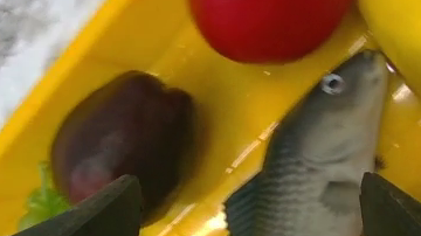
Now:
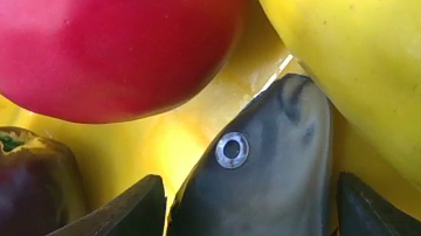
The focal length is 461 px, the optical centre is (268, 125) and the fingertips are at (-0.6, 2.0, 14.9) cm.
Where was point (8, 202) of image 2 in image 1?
[171, 114]
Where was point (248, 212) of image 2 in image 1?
[339, 119]
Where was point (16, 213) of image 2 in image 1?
[175, 122]
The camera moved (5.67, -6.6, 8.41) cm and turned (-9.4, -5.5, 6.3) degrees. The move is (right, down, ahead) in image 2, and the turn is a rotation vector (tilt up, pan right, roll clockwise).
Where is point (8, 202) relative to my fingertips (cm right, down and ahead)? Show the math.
In image 1: (171, 114)
Lens distortion: small
Without the rotation = (171, 114) rotated by (9.4, 5.5, -6.3) degrees = (211, 47)
Parallax in x = 211 − 8 = 203 px
Pixels from centre = 211 − 268 = -57 px
Depth = (focal length × move right − pixels from centre × move ahead) / parallax = (461 × 5.67 − (-57) × 8.41) / 203 = (2613.87 − (-479.37)) / 203 = 3093.24 / 203 = 15.2 cm
Right of the camera = (x − centre x) × depth / focal length = (8 − 268) × 15.2 / 461 = -8.6 cm
Down from the camera = (y − centre y) × depth / focal length = (202 − 125) × 15.2 / 461 = 2.5 cm
Offset = (right, down, depth) − fingertips = (-8.6, 2.5, 15.2) − (-0.6, 2.0, 14.9) = (-8.0, 0.5, 0.3) cm
Between the fingers? no
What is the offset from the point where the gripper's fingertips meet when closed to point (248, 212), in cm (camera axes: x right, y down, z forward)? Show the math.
In image 1: (339, 119)
Lens distortion: small
Without the rotation = (339, 119) rotated by (9.4, 5.5, -6.3) degrees = (381, 31)
Parallax in y = 31 − 212 = -181 px
Pixels from centre = 31 − 125 = -94 px
Depth = (focal length × move down − pixels from centre × move ahead) / parallax = (461 × (-6.6) − (-94) × 8.41) / (-181) = (-3042.6 − (-790.54)) / (-181) = -2252.06 / (-181) = 12.4 cm
Right of the camera = (x − centre x) × depth / focal length = (248 − 268) × 12.4 / 461 = -0.5 cm
Down from the camera = (y − centre y) × depth / focal length = (212 − 125) × 12.4 / 461 = 2.3 cm
Offset = (right, down, depth) − fingertips = (-0.5, 2.3, 12.4) − (-0.6, 2.0, 14.9) = (0.1, 0.3, -2.5) cm
Between the fingers? maybe
